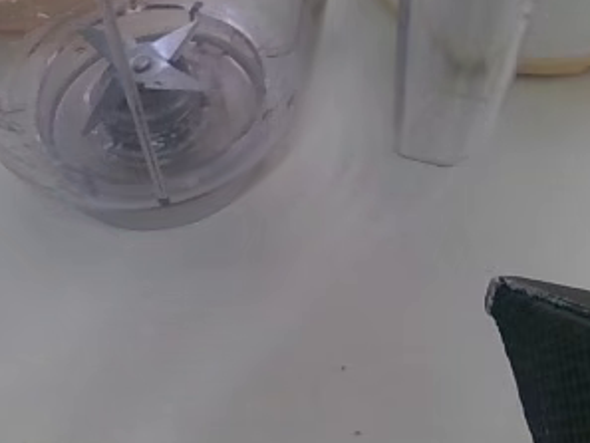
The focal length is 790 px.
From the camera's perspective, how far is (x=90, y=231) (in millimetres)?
233

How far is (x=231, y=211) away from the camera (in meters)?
0.235

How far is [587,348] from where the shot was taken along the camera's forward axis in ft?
0.280

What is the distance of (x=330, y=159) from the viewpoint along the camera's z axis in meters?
0.244

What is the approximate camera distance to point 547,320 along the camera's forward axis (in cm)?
9.3

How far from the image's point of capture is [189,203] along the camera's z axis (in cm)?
23.6

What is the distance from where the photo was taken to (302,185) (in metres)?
0.239

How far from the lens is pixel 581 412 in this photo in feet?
0.285
